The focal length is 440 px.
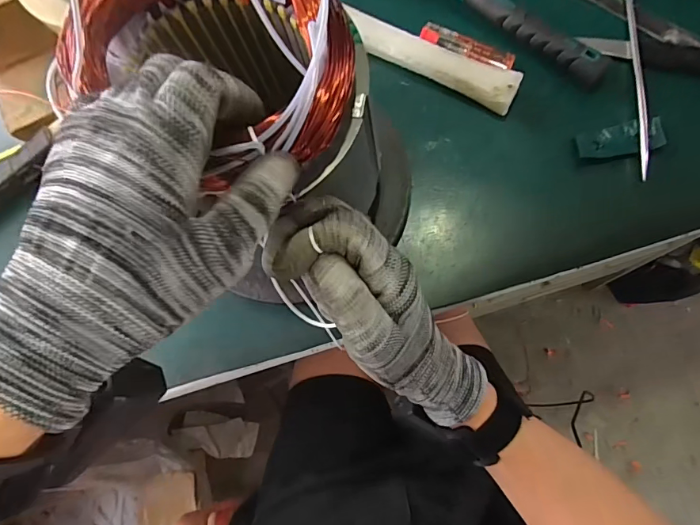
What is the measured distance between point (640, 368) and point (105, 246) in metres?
1.14

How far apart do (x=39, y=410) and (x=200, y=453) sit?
0.96 m

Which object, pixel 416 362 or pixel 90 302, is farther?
pixel 416 362

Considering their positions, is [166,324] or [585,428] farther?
[585,428]

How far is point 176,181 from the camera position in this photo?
0.17 meters

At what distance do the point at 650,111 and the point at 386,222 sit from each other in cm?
24.0

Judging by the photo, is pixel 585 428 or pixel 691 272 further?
pixel 585 428

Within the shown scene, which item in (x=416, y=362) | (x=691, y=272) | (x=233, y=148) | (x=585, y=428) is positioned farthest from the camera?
(x=585, y=428)

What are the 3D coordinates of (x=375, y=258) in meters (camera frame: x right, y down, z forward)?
(0.014, -0.002, 0.217)

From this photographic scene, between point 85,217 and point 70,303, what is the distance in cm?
3.0

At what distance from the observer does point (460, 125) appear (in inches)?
15.18

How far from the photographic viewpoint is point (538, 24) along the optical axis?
1.213 ft

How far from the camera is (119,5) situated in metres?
0.25

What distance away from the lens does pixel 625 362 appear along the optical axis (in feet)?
3.17

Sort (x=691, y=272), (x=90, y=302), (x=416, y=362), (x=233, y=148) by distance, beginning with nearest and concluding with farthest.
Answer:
(x=90, y=302), (x=233, y=148), (x=416, y=362), (x=691, y=272)

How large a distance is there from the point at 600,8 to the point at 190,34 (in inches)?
13.98

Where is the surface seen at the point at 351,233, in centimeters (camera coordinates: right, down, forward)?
(0.2, -1.3, 20.9)

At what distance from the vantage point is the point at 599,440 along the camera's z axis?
94.3cm

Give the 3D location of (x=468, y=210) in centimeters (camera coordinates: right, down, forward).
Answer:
(10.4, -4.5, 37.6)

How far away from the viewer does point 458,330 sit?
1.827 feet

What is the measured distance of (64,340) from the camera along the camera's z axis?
0.534 feet

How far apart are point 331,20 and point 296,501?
1.392ft

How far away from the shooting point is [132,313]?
169 mm
